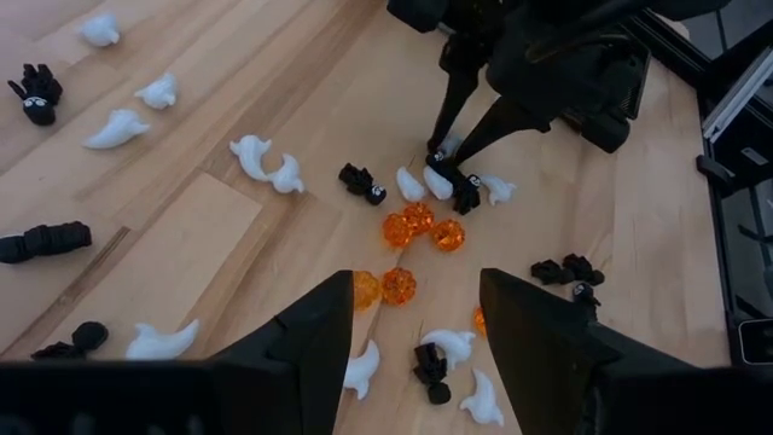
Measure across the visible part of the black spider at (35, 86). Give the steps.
Actual size ≈ 3.4 cm
Opposite edges: (23, 65), (55, 120)
Size in the image = √((55 − 23)² + (120 − 65)²) = 64 px
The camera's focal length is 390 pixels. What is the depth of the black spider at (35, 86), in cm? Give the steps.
Distance = focal length × actual size ÷ size in the image = 390 × 3.4 ÷ 64 = 20.7 cm
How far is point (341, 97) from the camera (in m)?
0.30
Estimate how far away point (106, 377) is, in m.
0.04
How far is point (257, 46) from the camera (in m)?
0.29
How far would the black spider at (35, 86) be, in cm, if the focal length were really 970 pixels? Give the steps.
Distance = focal length × actual size ÷ size in the image = 970 × 3.4 ÷ 64 = 51.5 cm
